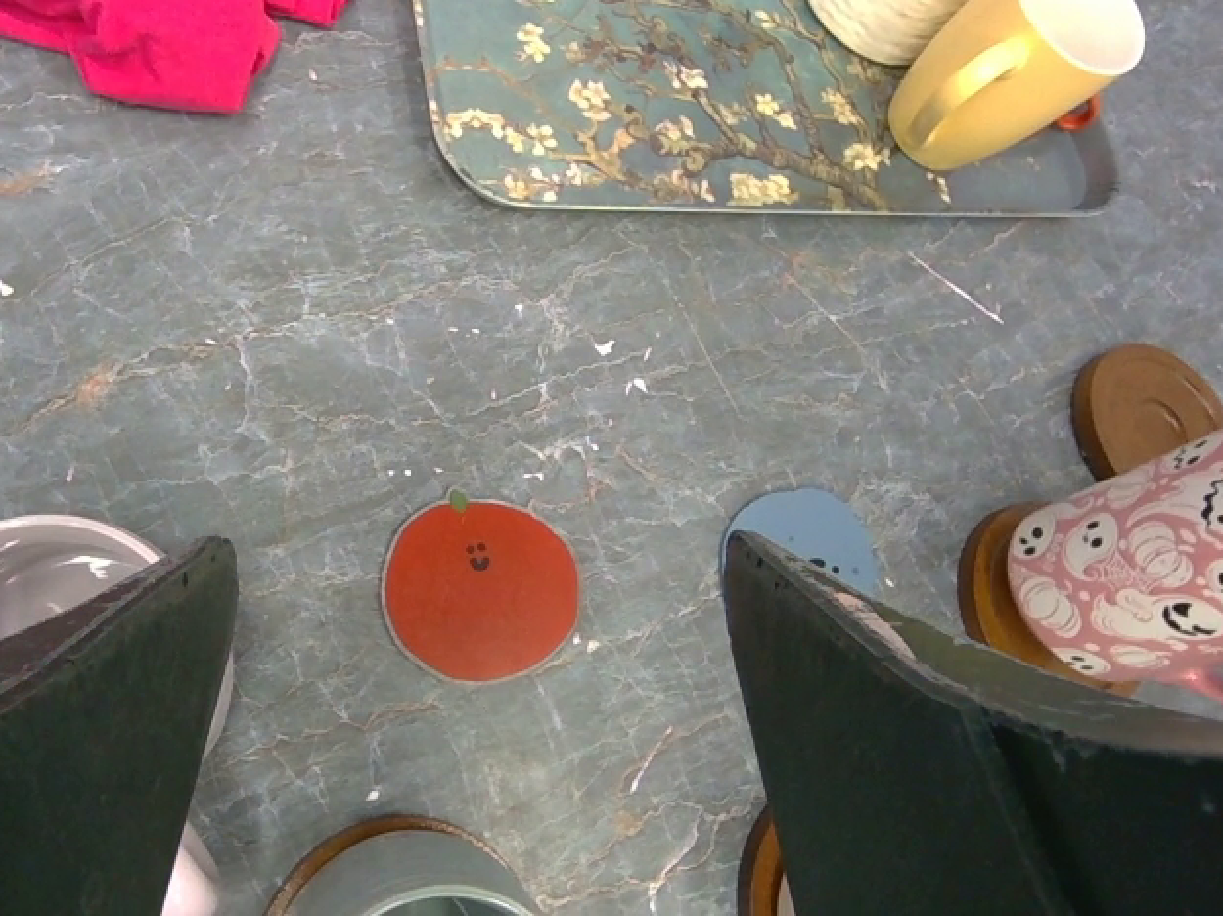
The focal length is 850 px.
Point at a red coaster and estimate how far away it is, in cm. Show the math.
Pixel: (482, 568)
Edge pixels: (384, 572), (576, 611)
Apparent span = sqrt((576 - 384)^2 + (611 - 572)^2) = 196 px
Actual span ≈ 8.6 cm
Depth = focal length * actual span / apparent span = 850 * 8.6 / 196 = 37.3 cm
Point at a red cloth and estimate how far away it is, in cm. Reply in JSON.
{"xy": [165, 40], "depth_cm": 36.5}
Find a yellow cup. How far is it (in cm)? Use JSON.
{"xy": [1036, 45], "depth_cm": 40.3}
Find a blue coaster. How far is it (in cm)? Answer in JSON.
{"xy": [805, 519], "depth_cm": 41.5}
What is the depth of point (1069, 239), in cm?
52.5
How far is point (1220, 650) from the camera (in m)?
0.329
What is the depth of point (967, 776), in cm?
7.4
